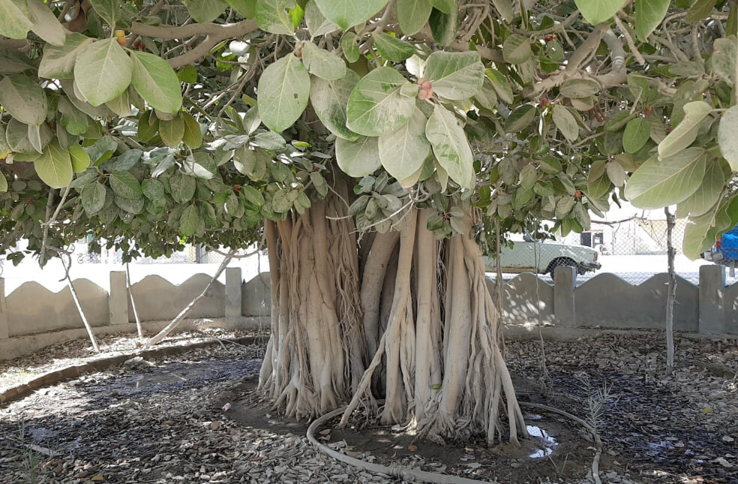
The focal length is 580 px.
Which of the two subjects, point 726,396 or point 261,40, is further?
point 726,396

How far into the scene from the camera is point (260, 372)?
563 cm

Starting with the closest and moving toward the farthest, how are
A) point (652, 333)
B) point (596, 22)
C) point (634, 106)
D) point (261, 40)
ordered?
1. point (596, 22)
2. point (634, 106)
3. point (261, 40)
4. point (652, 333)

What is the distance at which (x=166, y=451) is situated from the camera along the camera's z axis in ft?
13.4

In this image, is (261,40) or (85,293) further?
(85,293)

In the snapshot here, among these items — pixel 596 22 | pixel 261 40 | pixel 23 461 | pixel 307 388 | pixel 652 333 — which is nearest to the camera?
pixel 596 22

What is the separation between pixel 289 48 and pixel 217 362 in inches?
202

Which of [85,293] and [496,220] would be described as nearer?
[496,220]

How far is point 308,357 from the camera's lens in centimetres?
500

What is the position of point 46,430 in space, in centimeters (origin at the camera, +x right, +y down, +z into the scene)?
(-258, 151, 468)

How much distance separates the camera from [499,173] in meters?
2.43

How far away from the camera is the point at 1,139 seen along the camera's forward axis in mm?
1230

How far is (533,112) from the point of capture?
1796 mm

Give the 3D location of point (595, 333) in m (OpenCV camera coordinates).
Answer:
(2.97, 1.20, 7.65)

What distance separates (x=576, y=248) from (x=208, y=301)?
29.3 feet

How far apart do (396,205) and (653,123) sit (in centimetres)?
129

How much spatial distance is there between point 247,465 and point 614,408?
303cm

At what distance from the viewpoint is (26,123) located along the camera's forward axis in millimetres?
1141

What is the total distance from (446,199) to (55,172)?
208cm

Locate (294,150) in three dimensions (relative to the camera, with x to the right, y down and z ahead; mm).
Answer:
(-366, -449, 2865)

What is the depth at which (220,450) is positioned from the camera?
13.4ft

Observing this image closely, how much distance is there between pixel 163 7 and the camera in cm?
211

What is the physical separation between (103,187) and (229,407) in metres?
3.75
